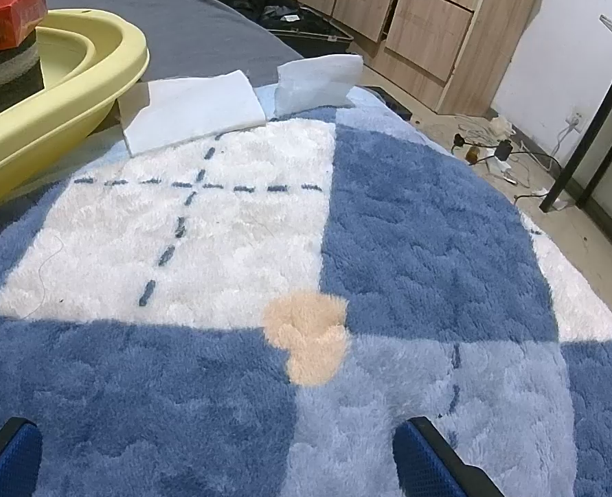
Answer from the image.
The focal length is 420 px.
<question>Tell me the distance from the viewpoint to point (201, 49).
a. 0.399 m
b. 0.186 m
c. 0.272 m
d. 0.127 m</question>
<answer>c</answer>
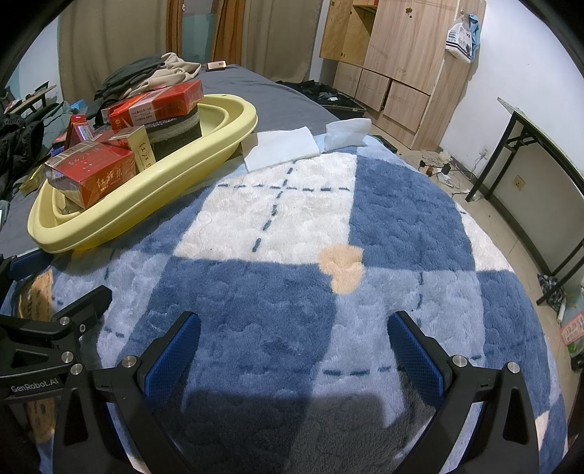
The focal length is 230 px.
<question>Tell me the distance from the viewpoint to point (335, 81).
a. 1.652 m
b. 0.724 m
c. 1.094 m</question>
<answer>a</answer>
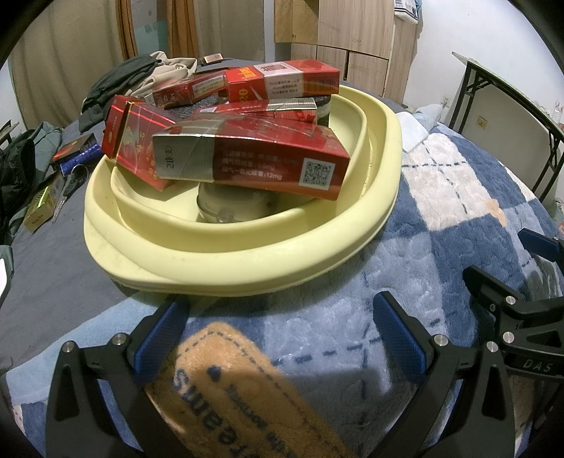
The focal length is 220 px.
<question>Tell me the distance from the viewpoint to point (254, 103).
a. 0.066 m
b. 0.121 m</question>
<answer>b</answer>
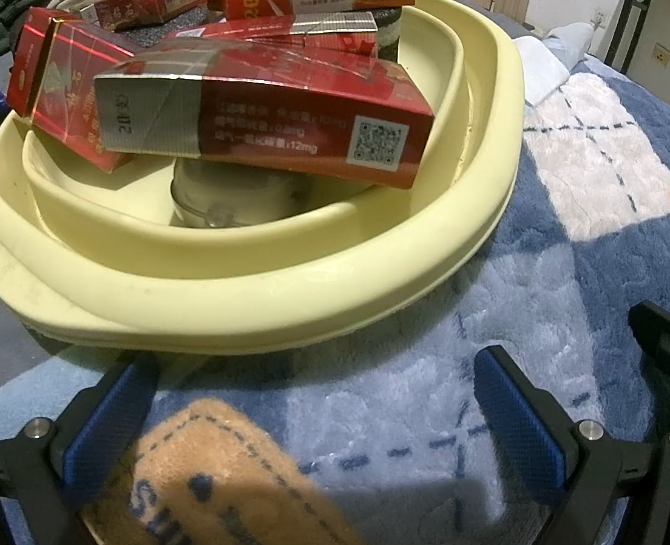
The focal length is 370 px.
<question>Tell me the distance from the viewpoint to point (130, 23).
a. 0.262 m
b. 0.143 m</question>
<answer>b</answer>
